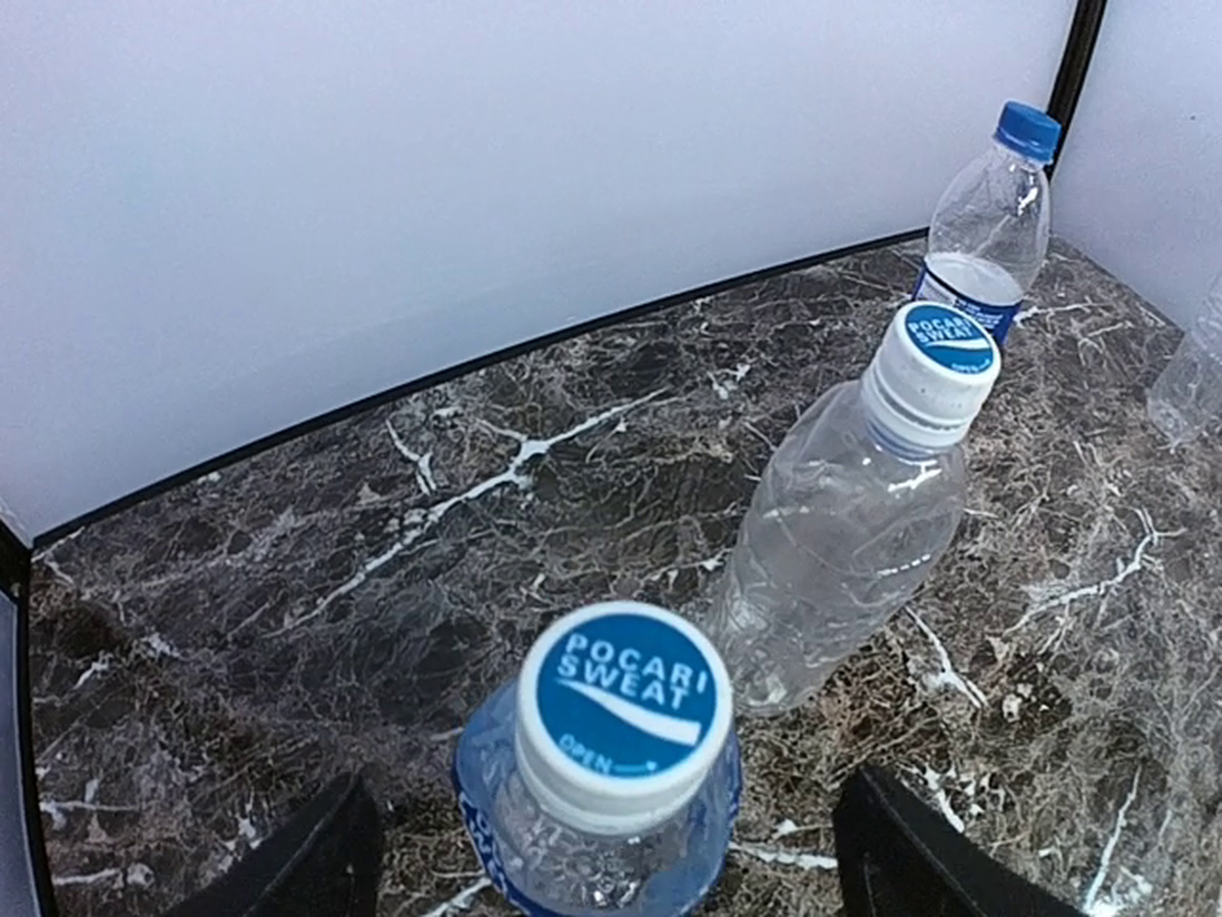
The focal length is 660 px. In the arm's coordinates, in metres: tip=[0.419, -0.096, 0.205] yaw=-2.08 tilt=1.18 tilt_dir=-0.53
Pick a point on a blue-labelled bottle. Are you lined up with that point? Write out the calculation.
Blue-labelled bottle: at (596, 768)
Where the gripper would land if lowered vertically: (611, 807)
Error right in the picture ≈ -0.003 m
Error up in the picture ≈ 0.001 m
Picture right, in the arm's axes = (cos(yaw), sin(yaw)) = (cos(-2.08), sin(-2.08)) = (-0.487, -0.873)
Picture up, in the arm's axes = (-sin(yaw), cos(yaw)) = (0.873, -0.487)
Move = error right × picture right + error up × picture up = -0.003 × (-0.487, -0.873) + 0.001 × (0.873, -0.487) = (0.002, 0.002) m
Target = tip + move = (0.419, -0.096) + (0.002, 0.002) = (0.421, -0.094) m
Length of the move = √(0.002² + 0.002²) = 0.003 m
Lined up (within 0.02 m)? 0.003 < 0.02, so yes
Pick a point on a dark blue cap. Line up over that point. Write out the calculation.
Dark blue cap: at (1028, 132)
Where the gripper would land if lowered vertically: (611, 807)
Error right in the picture ≈ 0.196 m
Error up in the picture ≈ 0.240 m
Picture right, in the arm's axes = (cos(yaw), sin(yaw)) = (cos(-2.08), sin(-2.08)) = (-0.487, -0.873)
Picture up, in the arm's axes = (-sin(yaw), cos(yaw)) = (0.873, -0.487)
Move = error right × picture right + error up × picture up = 0.196 × (-0.487, -0.873) + 0.240 × (0.873, -0.487) = (0.114, -0.288) m
Target = tip + move = (0.419, -0.096) + (0.114, -0.288) = (0.533, -0.384) m
Length of the move = √(0.114² + (-0.288)²) = 0.310 m
Lined up to begin with (within 0.02 m)? 0.310 ≥ 0.02, so no
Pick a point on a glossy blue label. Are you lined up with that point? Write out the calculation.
Glossy blue label: at (625, 696)
Where the gripper would land if lowered vertically: (611, 807)
Error right in the picture ≈ 0.001 m
Error up in the picture ≈ 0.011 m
Picture right, in the arm's axes = (cos(yaw), sin(yaw)) = (cos(-2.08), sin(-2.08)) = (-0.487, -0.873)
Picture up, in the arm's axes = (-sin(yaw), cos(yaw)) = (0.873, -0.487)
Move = error right × picture right + error up × picture up = 0.001 × (-0.487, -0.873) + 0.011 × (0.873, -0.487) = (0.009, -0.006) m
Target = tip + move = (0.419, -0.096) + (0.009, -0.006) = (0.428, -0.102) m
Length of the move = √(0.009² + (-0.006)²) = 0.011 m
Lined up (within 0.02 m)? 0.011 < 0.02, so yes
